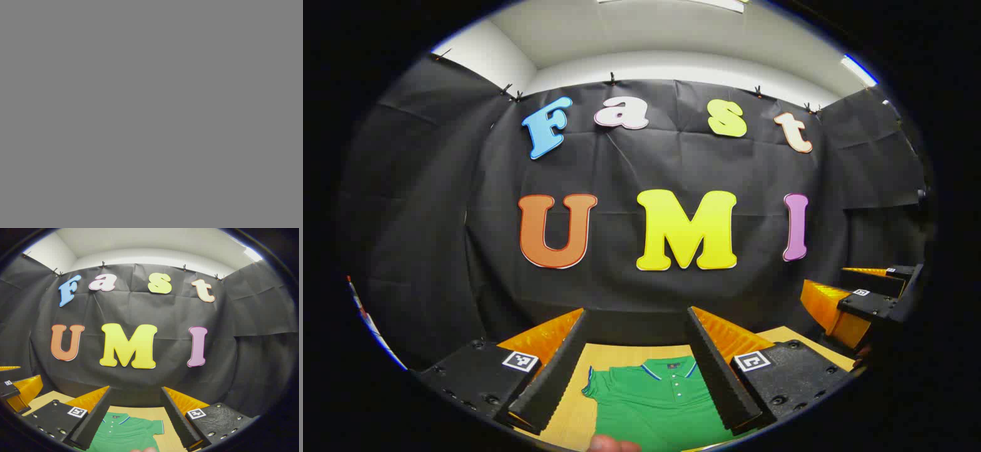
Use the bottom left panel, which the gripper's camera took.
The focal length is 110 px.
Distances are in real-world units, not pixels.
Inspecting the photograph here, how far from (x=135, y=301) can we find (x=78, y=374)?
698mm

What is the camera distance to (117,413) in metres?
0.499

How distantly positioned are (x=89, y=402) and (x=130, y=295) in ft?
2.527

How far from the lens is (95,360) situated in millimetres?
593

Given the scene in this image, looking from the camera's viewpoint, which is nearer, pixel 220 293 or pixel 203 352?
pixel 203 352

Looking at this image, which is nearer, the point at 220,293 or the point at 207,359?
the point at 207,359

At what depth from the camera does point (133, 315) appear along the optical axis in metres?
0.678

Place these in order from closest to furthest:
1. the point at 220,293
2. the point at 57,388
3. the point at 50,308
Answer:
1. the point at 57,388
2. the point at 50,308
3. the point at 220,293

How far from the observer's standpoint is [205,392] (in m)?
0.649

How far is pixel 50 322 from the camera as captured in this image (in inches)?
22.05

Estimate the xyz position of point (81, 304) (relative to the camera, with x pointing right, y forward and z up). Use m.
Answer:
(-0.488, 0.625, 0.305)

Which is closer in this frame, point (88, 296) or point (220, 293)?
point (88, 296)

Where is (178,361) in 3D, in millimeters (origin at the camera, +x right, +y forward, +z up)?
(184, 649, -151)

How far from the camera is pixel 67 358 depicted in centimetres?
55.5

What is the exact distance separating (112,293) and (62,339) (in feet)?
1.734

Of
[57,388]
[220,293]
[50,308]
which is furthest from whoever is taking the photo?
[220,293]

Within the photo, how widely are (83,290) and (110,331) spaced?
46.9 cm

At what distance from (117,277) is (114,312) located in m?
0.386

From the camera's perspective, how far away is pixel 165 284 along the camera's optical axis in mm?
767

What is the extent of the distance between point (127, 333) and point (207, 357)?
0.583 meters

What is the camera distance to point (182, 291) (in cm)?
76.6

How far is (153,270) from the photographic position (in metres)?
0.783

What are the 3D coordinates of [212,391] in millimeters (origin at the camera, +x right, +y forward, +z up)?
(519, 650, -458)
